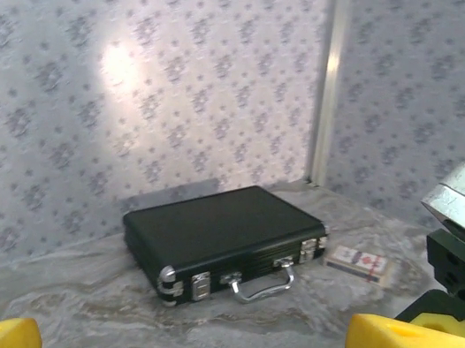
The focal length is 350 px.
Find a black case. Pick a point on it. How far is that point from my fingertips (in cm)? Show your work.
Where the fingertips would meet: at (191, 335), depth ~ 9.3 cm
Black case: at (188, 244), depth ~ 51.7 cm
Ahead = object depth - fingertip depth = 51.7 - 9.3 = 42.4 cm
Right of the fingertips ~ 0.2 cm
Down from the fingertips ~ 2.3 cm
Straight-line distance = sqrt(ahead**2 + right**2 + down**2) = sqrt(42.4**2 + 0.2**2 + 2.3**2) = 42.5 cm
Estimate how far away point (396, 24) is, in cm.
71.3
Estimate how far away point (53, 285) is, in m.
0.537
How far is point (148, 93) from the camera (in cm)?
64.7
